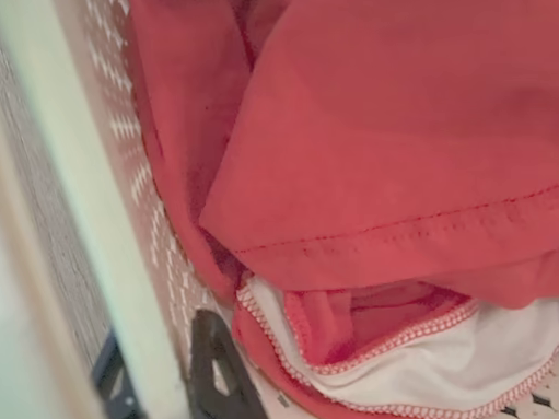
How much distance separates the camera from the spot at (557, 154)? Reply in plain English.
The spot at (557, 154) sits 152 millimeters from the camera.
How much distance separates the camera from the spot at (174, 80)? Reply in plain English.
The spot at (174, 80) sits 158 millimeters from the camera.
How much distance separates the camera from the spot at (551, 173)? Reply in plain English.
The spot at (551, 173) sits 153 millimeters from the camera.
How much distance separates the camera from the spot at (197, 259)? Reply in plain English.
The spot at (197, 259) sits 159 millimeters from the camera.
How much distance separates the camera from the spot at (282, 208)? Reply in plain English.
The spot at (282, 208) sits 150 millimeters from the camera.
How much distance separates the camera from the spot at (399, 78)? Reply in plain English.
The spot at (399, 78) sits 137 millimeters from the camera.
